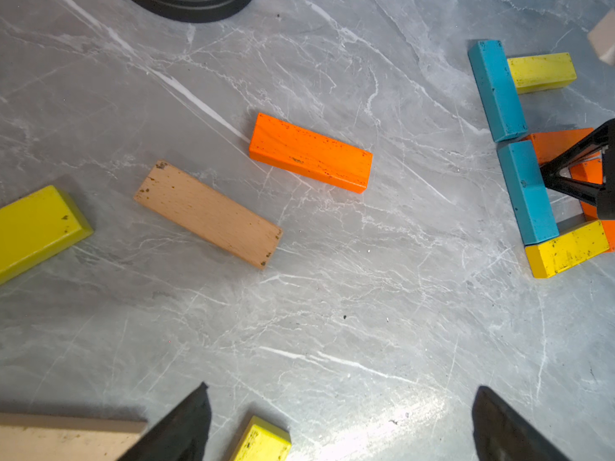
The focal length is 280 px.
**Question:** The tan block at x=207, y=214 width? Tell me briefly.
**Answer:** To grasp the tan block at x=207, y=214, the gripper must open about 2.9 cm.

